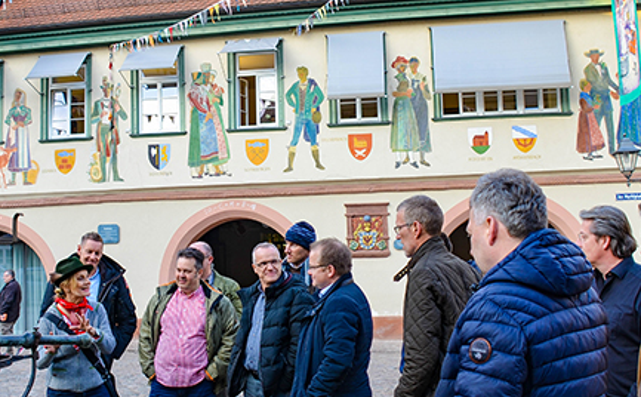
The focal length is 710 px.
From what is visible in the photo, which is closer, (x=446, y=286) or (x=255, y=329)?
(x=446, y=286)

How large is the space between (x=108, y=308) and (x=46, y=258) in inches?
387

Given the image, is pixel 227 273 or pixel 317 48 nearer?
pixel 317 48

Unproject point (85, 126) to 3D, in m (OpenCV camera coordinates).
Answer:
(-4.76, -1.45, 14.19)

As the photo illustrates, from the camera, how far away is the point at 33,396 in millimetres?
8544

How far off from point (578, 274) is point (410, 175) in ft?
38.0

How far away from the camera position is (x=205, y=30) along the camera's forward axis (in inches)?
549

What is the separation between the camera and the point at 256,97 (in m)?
14.0

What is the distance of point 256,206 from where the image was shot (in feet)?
44.9

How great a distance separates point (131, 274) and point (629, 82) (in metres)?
9.67

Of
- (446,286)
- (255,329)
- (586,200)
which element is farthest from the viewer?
(586,200)

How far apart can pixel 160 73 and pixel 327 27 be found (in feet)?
11.3

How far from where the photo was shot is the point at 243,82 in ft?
46.2

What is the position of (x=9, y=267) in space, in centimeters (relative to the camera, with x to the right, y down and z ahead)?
(-677, 149, 1509)

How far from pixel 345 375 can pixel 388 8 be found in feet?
36.4

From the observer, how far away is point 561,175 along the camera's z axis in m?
13.3

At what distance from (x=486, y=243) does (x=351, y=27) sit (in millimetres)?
12160

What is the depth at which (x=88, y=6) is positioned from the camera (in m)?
14.6

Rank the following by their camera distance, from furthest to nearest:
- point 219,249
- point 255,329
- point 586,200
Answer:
point 219,249 → point 586,200 → point 255,329

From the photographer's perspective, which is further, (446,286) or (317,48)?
(317,48)

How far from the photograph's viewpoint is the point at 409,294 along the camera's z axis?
3.40m

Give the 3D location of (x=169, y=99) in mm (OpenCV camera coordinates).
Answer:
(-3009, -1957, 14066)

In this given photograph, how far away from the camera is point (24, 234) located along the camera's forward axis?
14124mm
